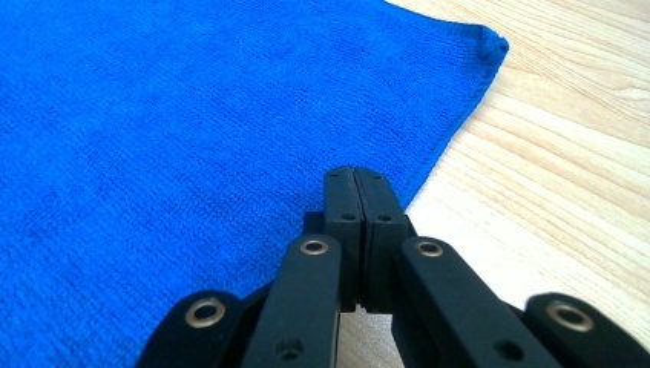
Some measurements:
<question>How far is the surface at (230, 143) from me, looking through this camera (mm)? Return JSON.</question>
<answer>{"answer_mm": 130}</answer>
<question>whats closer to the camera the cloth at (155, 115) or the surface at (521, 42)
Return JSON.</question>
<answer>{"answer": "cloth at (155, 115)"}</answer>
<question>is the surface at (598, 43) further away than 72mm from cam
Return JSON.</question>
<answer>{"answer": true}</answer>
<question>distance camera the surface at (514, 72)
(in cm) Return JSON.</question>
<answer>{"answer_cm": 15.7}</answer>
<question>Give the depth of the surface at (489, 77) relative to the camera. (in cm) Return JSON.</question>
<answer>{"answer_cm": 15.0}</answer>
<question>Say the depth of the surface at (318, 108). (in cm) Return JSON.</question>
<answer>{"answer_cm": 13.9}</answer>
